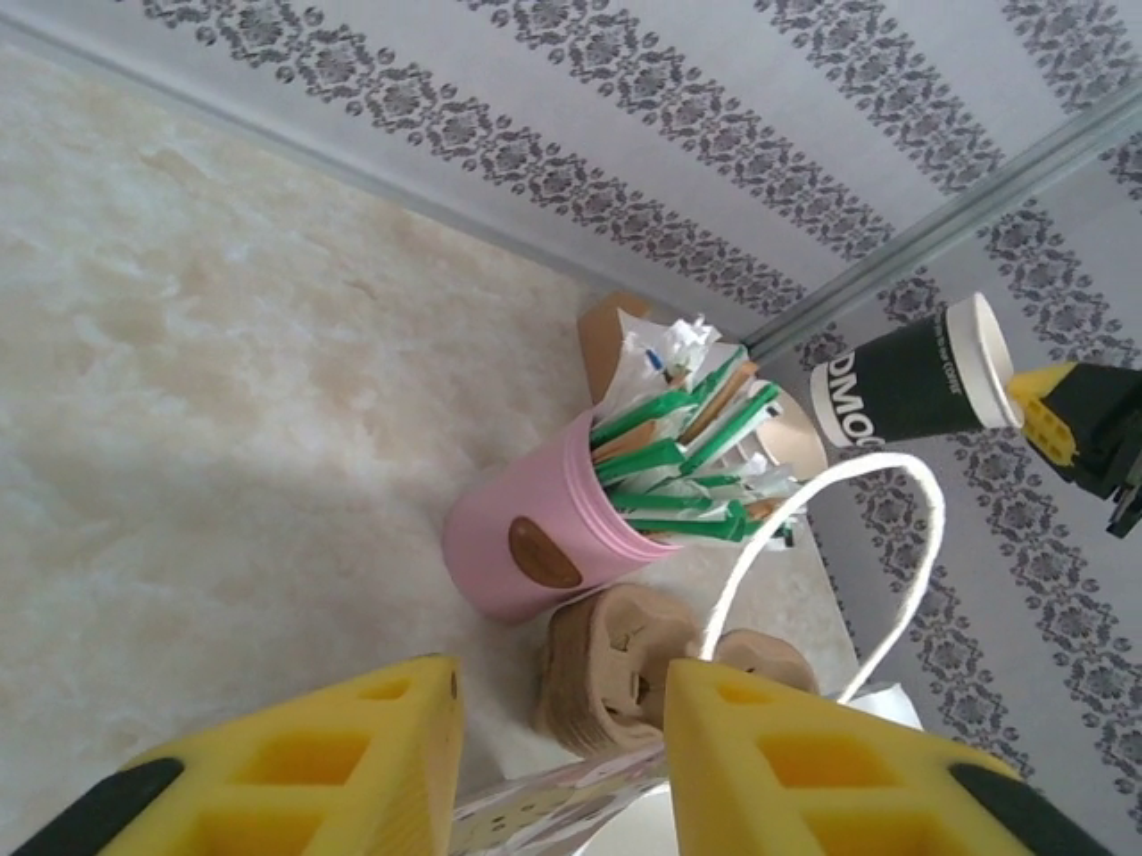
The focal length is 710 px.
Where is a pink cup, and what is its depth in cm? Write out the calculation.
Pixel: (554, 489)
Edges: (505, 470), (582, 590)
Apparent size = sqrt((582 - 505)^2 + (590 - 470)^2) = 143 px
Physical size ≈ 9.2 cm
Depth = focal length * physical size / apparent size = 710 * 9.2 / 143 = 45.7 cm
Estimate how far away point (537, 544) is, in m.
0.433
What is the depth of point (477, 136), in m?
0.646
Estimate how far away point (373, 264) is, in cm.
58.5
